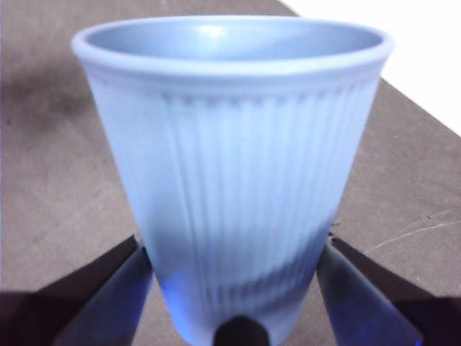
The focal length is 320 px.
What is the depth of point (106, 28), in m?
0.084
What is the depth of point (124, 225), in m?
0.375
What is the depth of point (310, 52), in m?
0.101
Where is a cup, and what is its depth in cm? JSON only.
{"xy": [235, 166], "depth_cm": 6.3}
